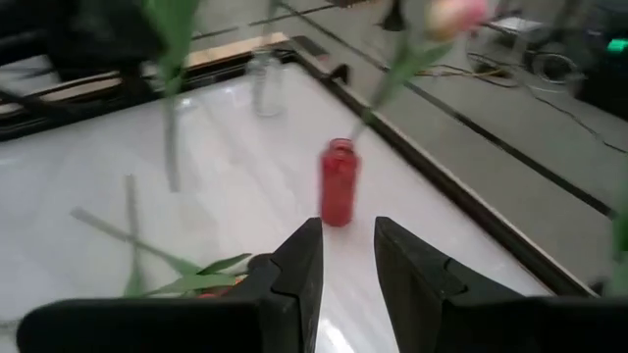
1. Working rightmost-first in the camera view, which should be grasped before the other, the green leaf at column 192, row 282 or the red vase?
the red vase
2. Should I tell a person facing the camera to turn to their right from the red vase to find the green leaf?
yes
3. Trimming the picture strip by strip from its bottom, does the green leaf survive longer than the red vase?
no
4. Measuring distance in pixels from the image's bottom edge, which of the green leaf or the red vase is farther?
the red vase
